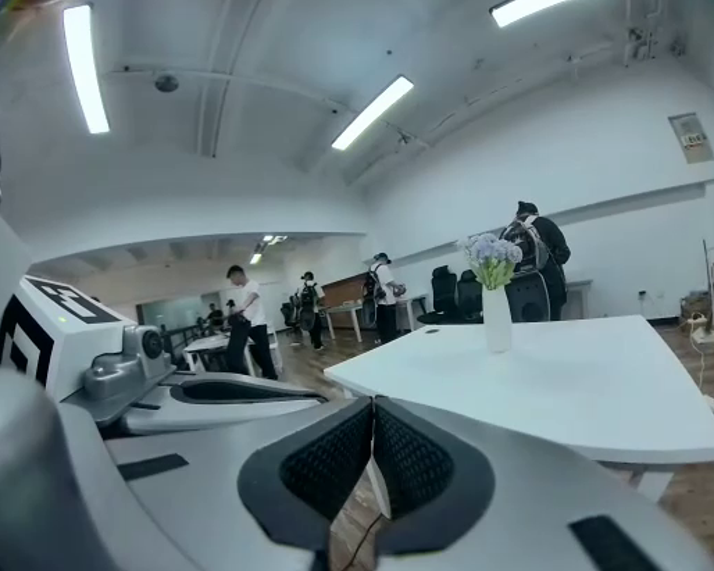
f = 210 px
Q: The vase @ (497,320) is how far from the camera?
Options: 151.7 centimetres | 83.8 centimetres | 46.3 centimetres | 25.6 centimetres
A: 46.3 centimetres
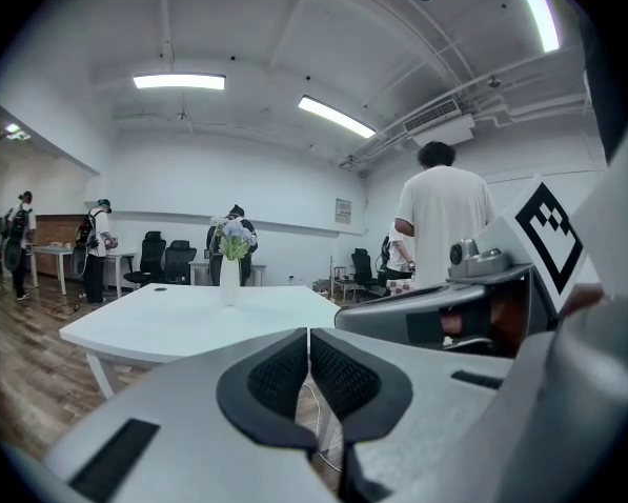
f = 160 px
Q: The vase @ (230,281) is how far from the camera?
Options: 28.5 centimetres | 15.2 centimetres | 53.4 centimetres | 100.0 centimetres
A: 53.4 centimetres
